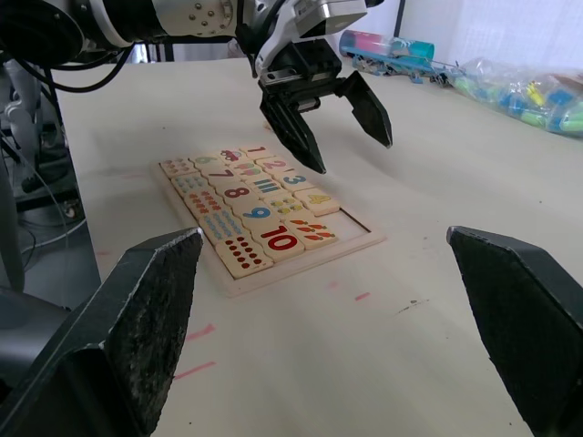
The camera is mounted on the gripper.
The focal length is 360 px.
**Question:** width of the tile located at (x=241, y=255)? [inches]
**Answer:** 1.1

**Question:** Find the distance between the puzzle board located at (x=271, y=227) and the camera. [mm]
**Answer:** 266

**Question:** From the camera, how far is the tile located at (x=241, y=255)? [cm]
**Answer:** 23.7

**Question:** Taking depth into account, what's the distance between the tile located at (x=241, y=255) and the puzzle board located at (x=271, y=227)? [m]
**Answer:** 0.039

